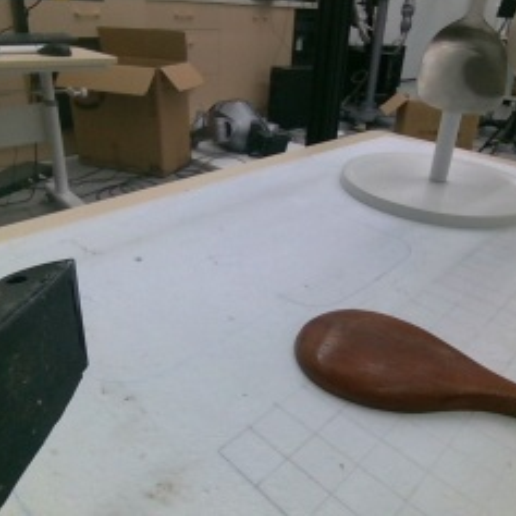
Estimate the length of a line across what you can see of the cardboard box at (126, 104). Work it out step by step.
Physical span ≈ 69.1 cm
Opposite edges: (118, 169), (136, 29)
Apparent span = √((136 - 118)² + (169 - 29)²) = 141 px
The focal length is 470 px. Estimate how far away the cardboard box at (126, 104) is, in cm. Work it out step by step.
Distance = focal length · physical span / apparent span = 470 · 69.1 / 141 = 230.3 cm
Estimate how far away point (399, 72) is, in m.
4.030
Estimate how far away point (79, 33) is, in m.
2.347
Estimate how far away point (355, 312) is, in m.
0.288
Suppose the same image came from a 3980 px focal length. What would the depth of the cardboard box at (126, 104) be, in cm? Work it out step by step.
Distance = focal length · physical span / apparent span = 3980 · 69.1 / 141 = 1950.5 cm
